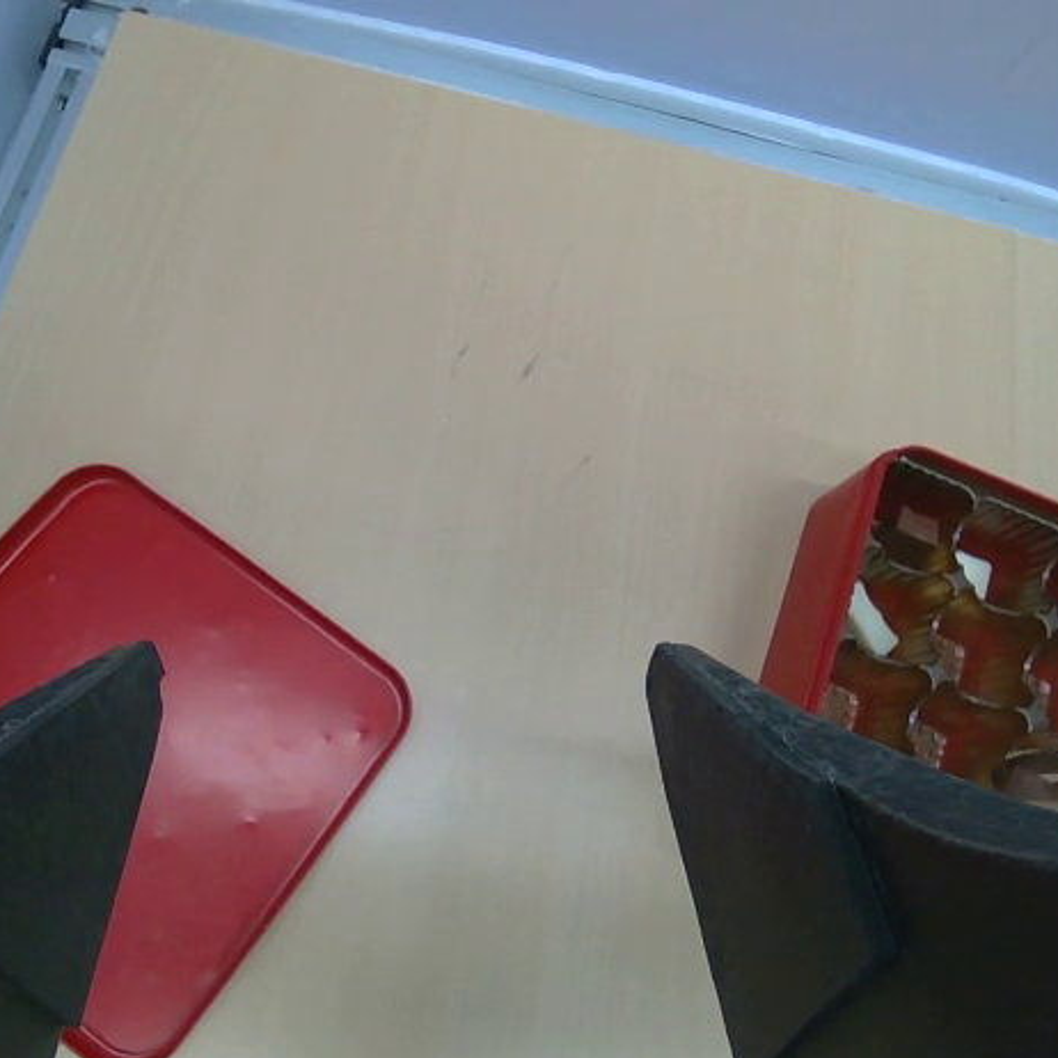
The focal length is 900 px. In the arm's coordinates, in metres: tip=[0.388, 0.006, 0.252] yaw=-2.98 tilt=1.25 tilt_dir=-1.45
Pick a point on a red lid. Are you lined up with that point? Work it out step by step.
Red lid: at (282, 715)
Where the gripper would land if it went straight down: (369, 799)
Offset right in the image ≈ -0.037 m
Offset up in the image ≈ 0.034 m
Image right, in the arm's axes = (cos(yaw), sin(yaw)) = (cos(-2.98), sin(-2.98)) = (-0.987, -0.161)
Image up, in the arm's axes = (-sin(yaw), cos(yaw)) = (0.161, -0.987)
Move = offset right × image right + offset up × image up = -0.037 × (-0.987, -0.161) + 0.034 × (0.161, -0.987) = (0.042, -0.028) m
Goal = tip + move = (0.388, 0.006) + (0.042, -0.028) = (0.430, -0.022) m
Length of the move = √(0.042² + (-0.028)²) = 0.050 m
Lined up (within 0.02 m)? 0.050 ≥ 0.02, so no
